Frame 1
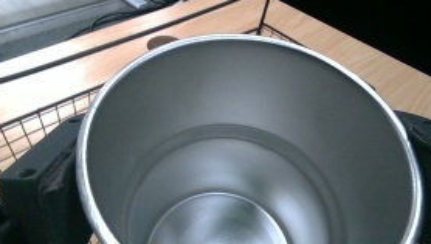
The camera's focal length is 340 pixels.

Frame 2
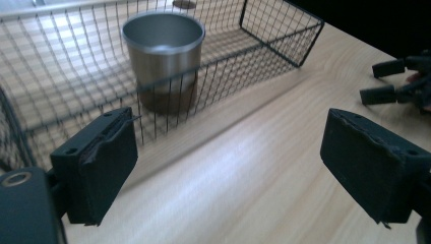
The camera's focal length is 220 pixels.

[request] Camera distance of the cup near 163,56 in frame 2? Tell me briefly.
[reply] The cup near 163,56 in frame 2 sits about 19.1 cm away.
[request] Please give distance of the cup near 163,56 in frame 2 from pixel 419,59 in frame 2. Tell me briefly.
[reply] roughly 37.0 cm
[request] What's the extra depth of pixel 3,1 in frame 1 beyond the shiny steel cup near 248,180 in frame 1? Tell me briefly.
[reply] Just about 165.2 cm.
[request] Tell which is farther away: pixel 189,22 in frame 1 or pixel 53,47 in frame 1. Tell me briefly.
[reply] Pixel 189,22 in frame 1, I'd say.
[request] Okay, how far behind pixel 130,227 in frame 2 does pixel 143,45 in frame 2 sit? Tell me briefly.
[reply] by 5.9 cm
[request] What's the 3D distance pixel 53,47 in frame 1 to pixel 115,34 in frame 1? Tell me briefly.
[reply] Straight line: 8.1 cm.
